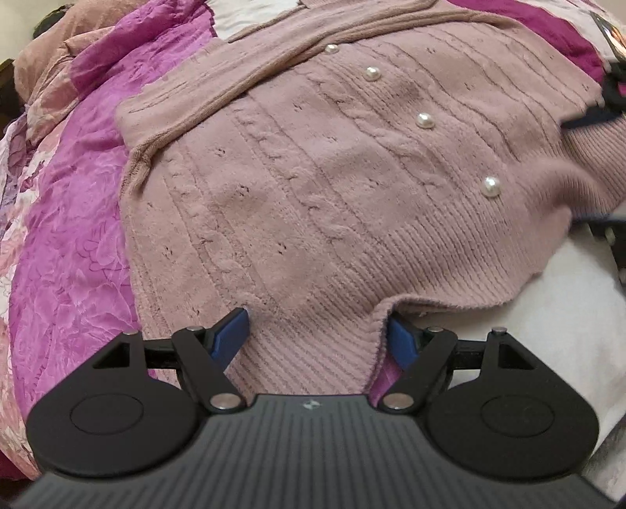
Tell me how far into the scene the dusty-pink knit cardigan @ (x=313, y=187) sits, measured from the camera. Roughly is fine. 7 in, roughly.
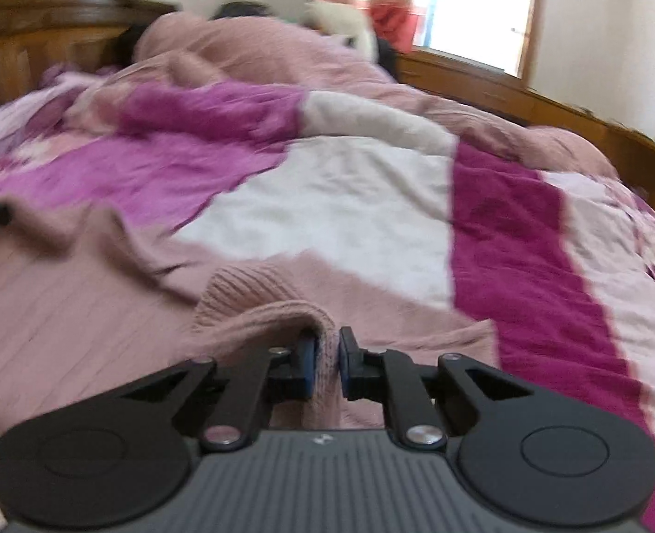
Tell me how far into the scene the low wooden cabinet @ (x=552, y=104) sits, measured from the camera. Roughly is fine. 68 in, roughly.
